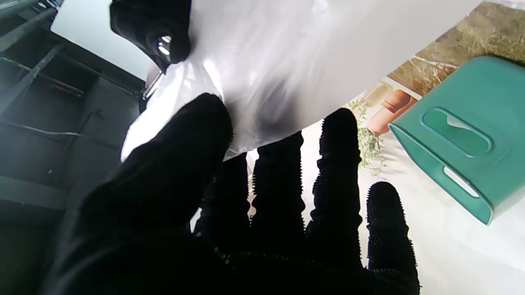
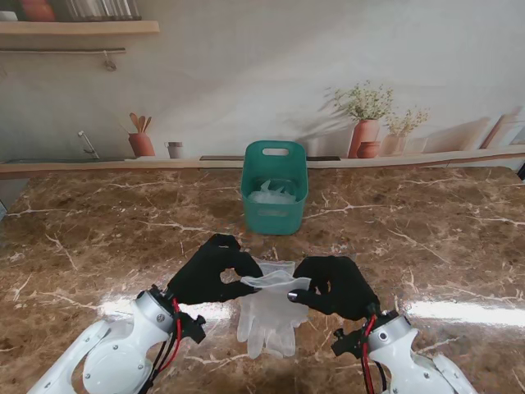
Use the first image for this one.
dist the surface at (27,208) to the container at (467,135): 3.41m
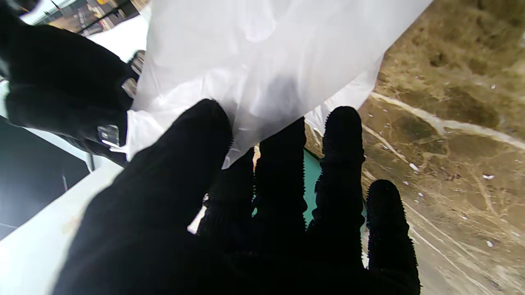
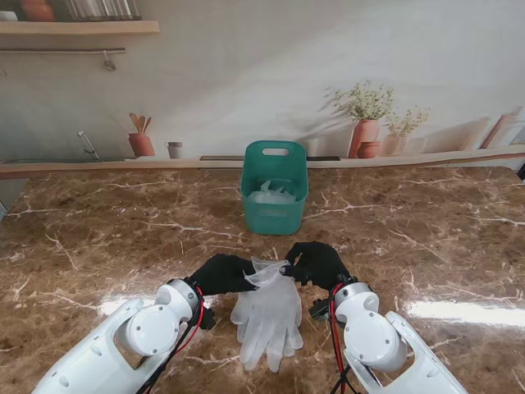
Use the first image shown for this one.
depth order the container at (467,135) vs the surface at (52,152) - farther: the surface at (52,152)
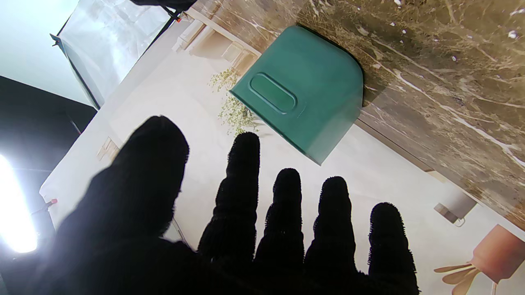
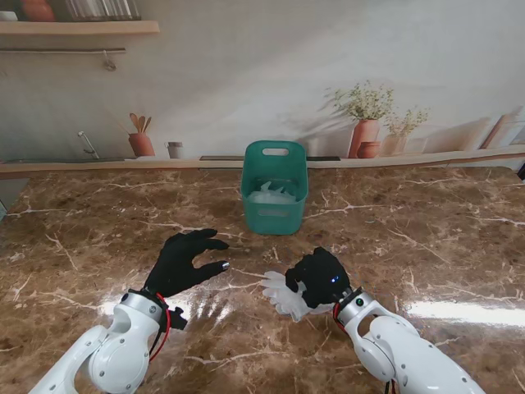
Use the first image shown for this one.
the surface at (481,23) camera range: 0.26m
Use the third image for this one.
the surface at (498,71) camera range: 0.08m
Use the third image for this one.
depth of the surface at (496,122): 0.09m
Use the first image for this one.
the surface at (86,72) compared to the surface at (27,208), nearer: the surface at (27,208)
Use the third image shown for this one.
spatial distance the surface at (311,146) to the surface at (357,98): 0.15m
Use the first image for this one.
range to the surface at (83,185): 2.84m
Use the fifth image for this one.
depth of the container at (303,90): 0.30m
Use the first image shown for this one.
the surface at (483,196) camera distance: 0.24m
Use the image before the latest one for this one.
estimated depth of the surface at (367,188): 0.59m
